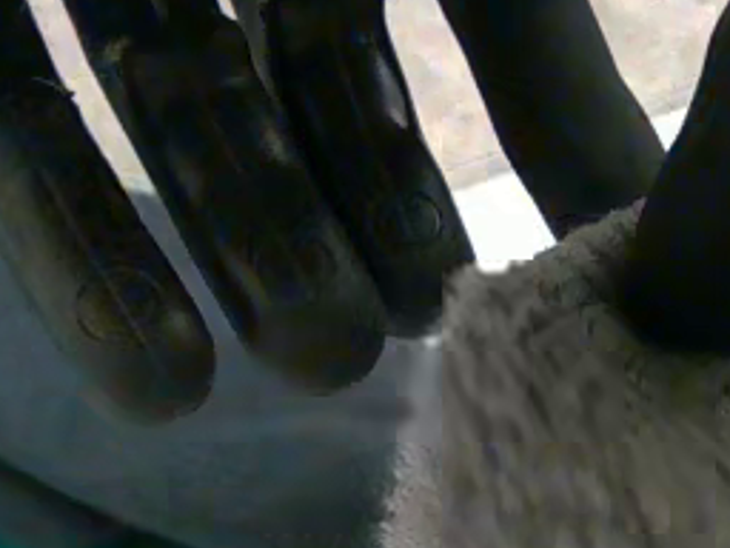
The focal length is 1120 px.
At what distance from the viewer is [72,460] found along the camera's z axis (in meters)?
0.20

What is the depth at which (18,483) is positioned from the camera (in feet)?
0.70

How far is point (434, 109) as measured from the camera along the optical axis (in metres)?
0.63

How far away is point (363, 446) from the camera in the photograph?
0.20 m

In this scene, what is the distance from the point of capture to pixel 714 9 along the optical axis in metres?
0.66

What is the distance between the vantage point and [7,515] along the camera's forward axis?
218mm
